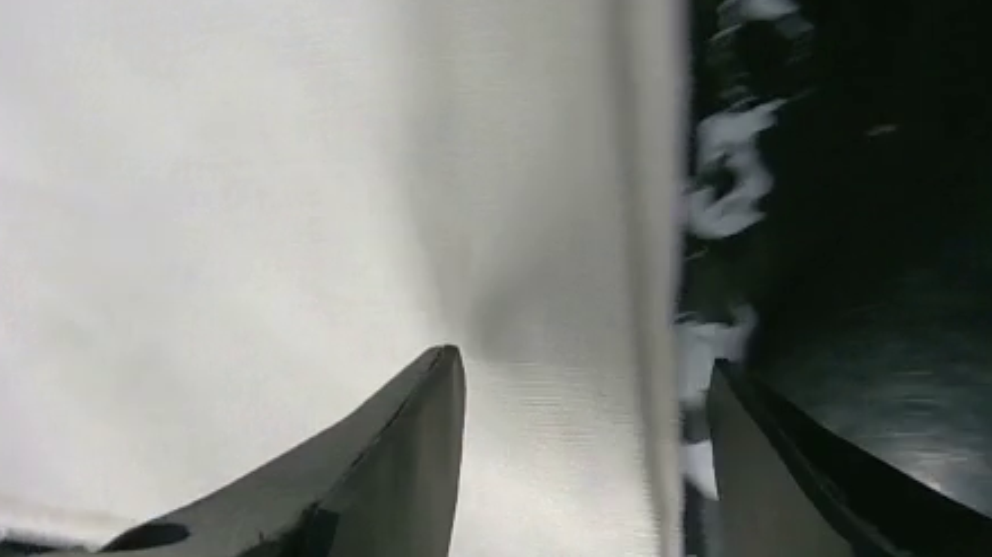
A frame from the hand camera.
jaw tip to the napkin near x=264, y=77 distance: 0.074 meters
